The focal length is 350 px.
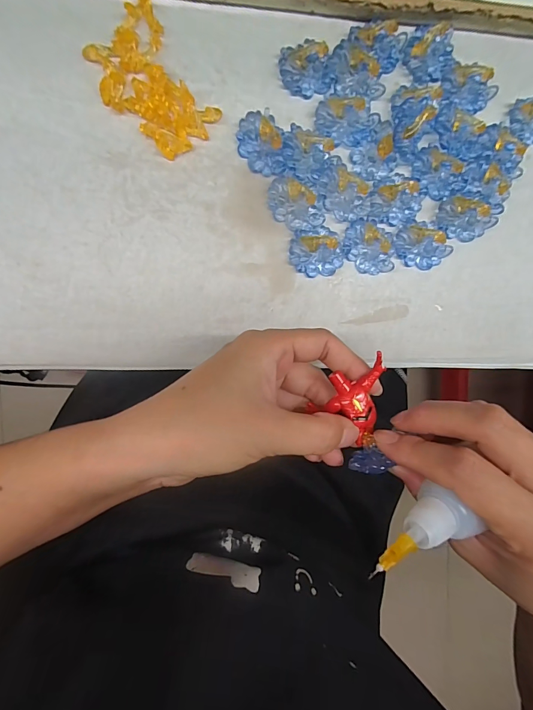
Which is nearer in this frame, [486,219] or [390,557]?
[390,557]

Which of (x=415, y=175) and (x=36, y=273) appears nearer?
(x=36, y=273)

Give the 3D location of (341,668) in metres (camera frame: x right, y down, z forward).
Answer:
(0.039, 0.161, 0.181)

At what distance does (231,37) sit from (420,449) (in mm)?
259

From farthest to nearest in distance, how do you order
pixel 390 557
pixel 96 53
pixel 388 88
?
pixel 388 88 → pixel 96 53 → pixel 390 557

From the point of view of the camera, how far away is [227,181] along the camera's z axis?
21.8 cm

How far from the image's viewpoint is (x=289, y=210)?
22.1cm

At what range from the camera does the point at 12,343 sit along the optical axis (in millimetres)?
205

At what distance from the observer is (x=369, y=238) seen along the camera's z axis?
227 millimetres

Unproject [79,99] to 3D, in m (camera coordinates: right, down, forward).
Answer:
(-0.109, -0.149, 0.205)

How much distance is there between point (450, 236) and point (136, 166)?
0.21 meters

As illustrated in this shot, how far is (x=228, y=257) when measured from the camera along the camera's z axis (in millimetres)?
218

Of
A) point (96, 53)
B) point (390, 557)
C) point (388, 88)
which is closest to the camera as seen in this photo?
point (390, 557)

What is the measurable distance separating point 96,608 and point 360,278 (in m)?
0.23

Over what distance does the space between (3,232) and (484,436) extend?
0.27 meters

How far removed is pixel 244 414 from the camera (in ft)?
0.49

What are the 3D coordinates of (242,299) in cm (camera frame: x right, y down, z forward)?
(-1.5, -3.5, 22.1)

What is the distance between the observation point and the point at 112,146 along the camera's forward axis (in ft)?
0.68

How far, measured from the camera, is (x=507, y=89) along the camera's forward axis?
0.24 m

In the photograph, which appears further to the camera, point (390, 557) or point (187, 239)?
point (187, 239)

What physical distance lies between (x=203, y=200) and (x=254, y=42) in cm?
10.2

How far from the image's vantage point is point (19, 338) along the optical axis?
20.6cm

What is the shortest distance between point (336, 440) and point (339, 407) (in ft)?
0.08
